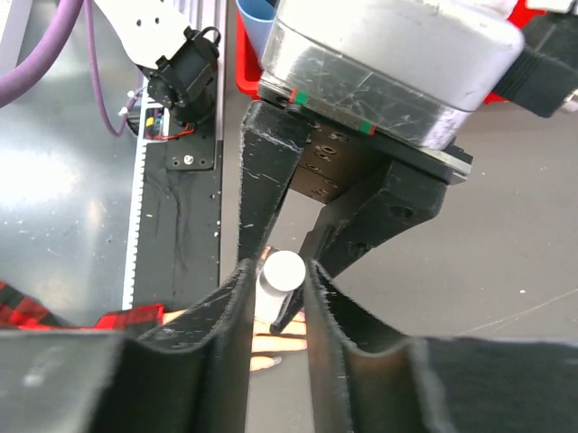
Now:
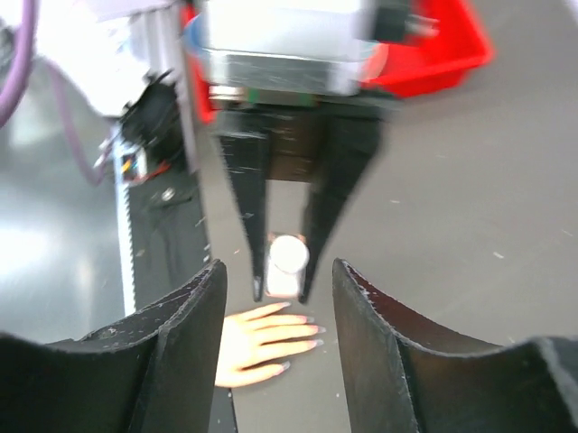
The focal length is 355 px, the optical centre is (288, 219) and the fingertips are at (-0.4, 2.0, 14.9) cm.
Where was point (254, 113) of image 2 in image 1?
[297, 118]
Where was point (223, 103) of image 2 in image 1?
[265, 92]
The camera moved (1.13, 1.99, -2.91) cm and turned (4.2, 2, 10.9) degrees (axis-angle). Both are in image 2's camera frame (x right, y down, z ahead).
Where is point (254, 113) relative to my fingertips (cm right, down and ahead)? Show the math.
Match in image 1: (297, 118)
Lens distortion: small
Without the rotation = (297, 118) rotated by (-4.2, -2, -10.9) degrees = (268, 147)
Shift in y = 147 - 113 = 34 px
Pixels from centre = 147 - 219 = -72 px
Depth = (focal length * move down - pixels from centre * move ahead) / shift = (355 * 1.99 - (-72) * (-2.91)) / 34 = (706.45 - 209.52) / 34 = 496.93 / 34 = 14.6 cm
Right of the camera = (x - centre x) * depth / focal length = (254 - 288) * 14.6 / 355 = -1.4 cm
Down from the camera = (y - centre y) * depth / focal length = (113 - 219) * 14.6 / 355 = -4.4 cm
From the fingertips = (right, down, depth) - fingertips = (-1.4, -4.4, 14.6) - (-0.4, 2.0, 14.9) = (-1.0, -6.4, -0.3) cm
Would the fingertips close on that exact spot? no
